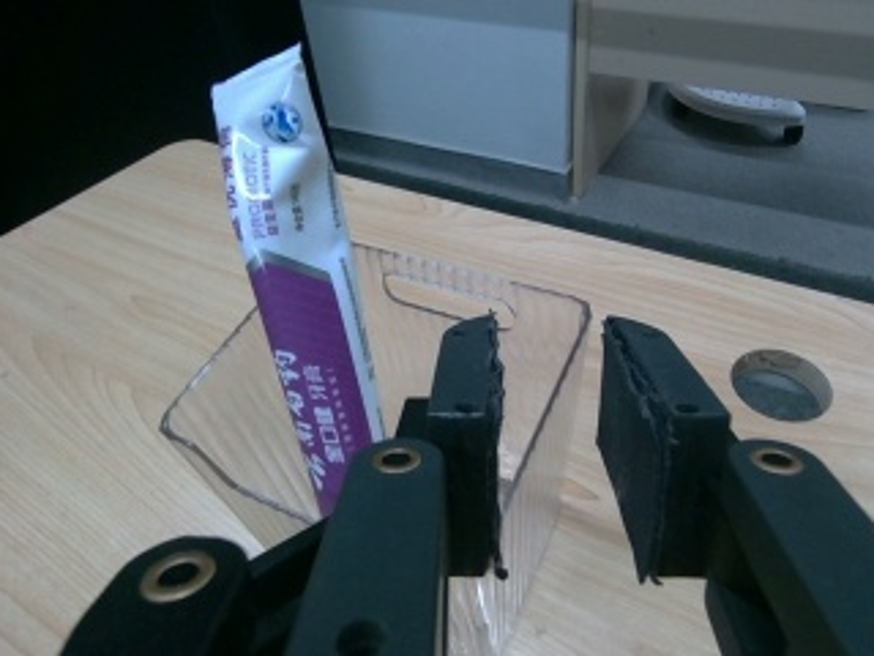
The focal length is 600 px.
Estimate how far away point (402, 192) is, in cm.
46.7
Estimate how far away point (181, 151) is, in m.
0.542
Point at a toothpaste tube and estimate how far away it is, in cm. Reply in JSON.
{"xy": [285, 203], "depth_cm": 19.2}
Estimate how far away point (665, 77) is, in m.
1.269
